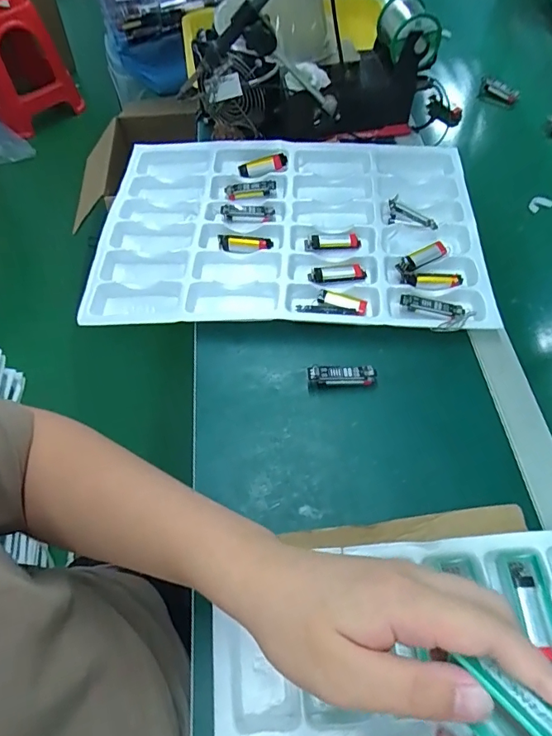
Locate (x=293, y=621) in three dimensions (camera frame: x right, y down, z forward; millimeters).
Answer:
(9, 125, 231)

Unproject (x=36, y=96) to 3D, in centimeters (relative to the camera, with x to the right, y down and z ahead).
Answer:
(-121.0, -137.2, 237.3)

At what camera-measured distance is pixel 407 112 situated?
0.719 m

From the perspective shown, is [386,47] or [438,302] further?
[386,47]

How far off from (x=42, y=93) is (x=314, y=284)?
100.45 inches

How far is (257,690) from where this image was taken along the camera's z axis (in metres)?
0.340

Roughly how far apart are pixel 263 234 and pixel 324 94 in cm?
24.5

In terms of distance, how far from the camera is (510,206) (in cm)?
65.1

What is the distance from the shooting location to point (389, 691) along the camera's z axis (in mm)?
204

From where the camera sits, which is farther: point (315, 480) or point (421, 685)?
point (315, 480)

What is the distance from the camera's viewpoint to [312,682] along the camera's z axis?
22.1 centimetres

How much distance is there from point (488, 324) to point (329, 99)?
1.328 feet

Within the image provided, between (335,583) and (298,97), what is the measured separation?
0.658m

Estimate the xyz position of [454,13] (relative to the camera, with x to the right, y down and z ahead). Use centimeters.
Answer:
(50.2, -99.8, 132.3)

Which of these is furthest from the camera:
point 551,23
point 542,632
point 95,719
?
point 551,23

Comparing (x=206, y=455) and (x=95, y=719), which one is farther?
(x=206, y=455)

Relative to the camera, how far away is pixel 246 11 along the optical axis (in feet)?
1.867

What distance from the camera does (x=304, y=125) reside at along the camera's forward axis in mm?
678

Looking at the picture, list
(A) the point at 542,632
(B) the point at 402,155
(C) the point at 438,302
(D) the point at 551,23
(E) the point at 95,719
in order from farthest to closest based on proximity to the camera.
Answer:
(D) the point at 551,23, (B) the point at 402,155, (C) the point at 438,302, (A) the point at 542,632, (E) the point at 95,719

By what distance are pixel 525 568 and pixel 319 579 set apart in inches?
8.46

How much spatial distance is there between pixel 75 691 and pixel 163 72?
176.1 centimetres

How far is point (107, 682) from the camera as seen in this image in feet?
1.025

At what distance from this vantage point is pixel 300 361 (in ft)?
1.647
